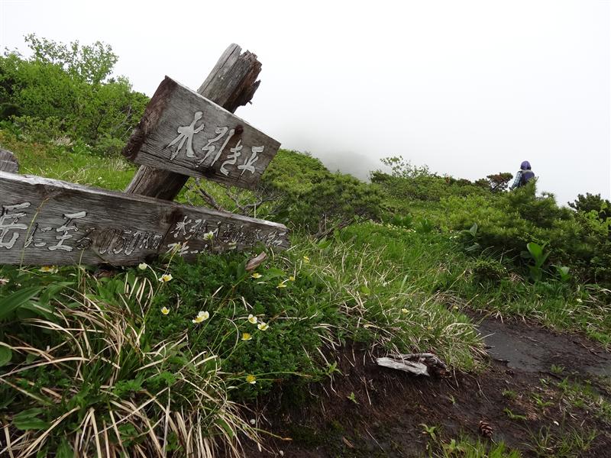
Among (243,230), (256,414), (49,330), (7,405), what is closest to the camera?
(7,405)

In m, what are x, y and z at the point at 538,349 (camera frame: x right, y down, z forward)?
(2.40, 1.25, 3.71)

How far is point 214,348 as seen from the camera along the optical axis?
6.31ft

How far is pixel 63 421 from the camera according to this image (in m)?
1.35

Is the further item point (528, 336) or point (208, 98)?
point (528, 336)

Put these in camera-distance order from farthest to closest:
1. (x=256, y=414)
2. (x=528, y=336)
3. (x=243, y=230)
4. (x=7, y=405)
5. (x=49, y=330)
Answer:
1. (x=528, y=336)
2. (x=243, y=230)
3. (x=256, y=414)
4. (x=49, y=330)
5. (x=7, y=405)

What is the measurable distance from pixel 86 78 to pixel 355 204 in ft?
35.1

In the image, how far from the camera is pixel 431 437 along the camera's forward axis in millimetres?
2131

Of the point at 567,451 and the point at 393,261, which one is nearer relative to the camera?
the point at 567,451

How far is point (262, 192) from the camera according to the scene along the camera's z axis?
14.9 feet

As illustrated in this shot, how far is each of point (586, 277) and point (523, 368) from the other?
2.61m

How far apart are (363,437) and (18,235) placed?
6.63ft

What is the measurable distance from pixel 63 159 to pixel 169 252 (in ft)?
18.8

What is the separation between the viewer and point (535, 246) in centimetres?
481

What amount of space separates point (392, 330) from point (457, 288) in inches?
90.3

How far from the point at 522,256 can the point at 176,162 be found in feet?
16.2

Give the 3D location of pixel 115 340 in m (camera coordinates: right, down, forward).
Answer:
(-0.89, 0.52, 1.68)

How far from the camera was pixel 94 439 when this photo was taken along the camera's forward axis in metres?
1.35

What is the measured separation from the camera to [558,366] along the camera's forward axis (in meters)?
3.38

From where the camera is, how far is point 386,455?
1.94m

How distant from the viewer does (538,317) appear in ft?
14.1

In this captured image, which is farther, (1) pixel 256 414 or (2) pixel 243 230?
(2) pixel 243 230

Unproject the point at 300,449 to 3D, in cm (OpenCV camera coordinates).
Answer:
(-3, 114, 186)
